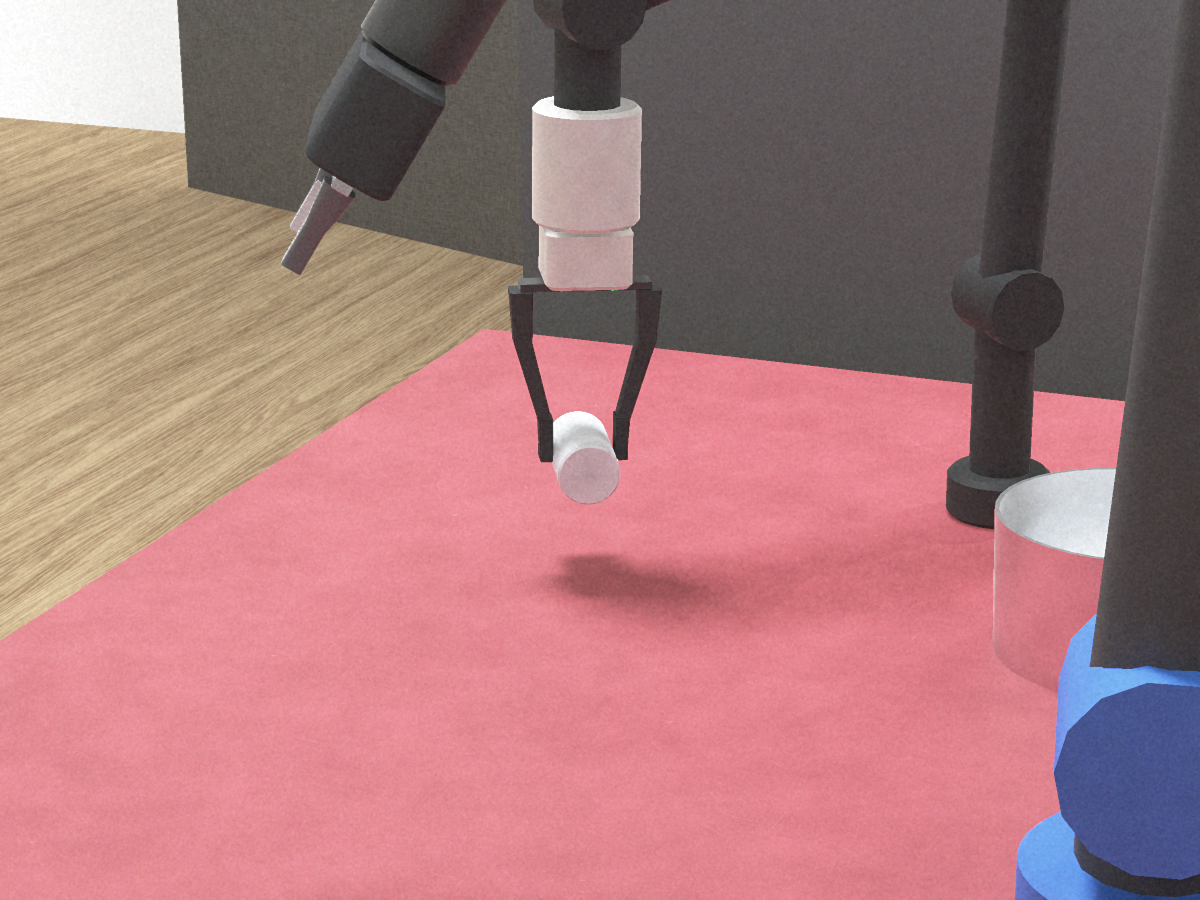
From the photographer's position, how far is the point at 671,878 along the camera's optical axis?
1423mm

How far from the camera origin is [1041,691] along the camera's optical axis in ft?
5.402

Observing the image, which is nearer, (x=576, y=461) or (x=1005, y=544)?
(x=1005, y=544)

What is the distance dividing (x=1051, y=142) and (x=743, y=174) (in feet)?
1.880

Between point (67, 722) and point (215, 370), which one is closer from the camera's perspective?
point (67, 722)

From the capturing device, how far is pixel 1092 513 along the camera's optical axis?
1.762 metres

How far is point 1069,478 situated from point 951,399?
17.73 inches

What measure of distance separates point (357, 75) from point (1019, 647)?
2.080 feet

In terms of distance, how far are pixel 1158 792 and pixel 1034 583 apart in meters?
0.355

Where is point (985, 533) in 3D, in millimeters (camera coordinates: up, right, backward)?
(-61, 280, -1904)

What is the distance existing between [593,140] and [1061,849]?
1.903ft

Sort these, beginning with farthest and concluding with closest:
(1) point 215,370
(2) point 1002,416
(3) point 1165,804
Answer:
1. (1) point 215,370
2. (2) point 1002,416
3. (3) point 1165,804

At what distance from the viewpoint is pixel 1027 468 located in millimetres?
1919

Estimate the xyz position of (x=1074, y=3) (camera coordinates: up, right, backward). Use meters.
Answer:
(0.377, 0.401, -2.217)

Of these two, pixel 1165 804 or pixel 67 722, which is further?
pixel 67 722

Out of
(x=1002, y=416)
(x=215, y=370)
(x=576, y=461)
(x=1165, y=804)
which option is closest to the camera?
(x=1165, y=804)

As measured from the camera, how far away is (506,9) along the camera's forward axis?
227.77 inches

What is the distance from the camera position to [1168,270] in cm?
123.7

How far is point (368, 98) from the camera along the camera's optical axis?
1258mm

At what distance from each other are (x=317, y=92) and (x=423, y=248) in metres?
0.495

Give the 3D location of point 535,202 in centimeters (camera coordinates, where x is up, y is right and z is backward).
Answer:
(16.4, -4.3, -174.1)

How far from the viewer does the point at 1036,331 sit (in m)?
1.869

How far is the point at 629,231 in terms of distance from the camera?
5.707 ft
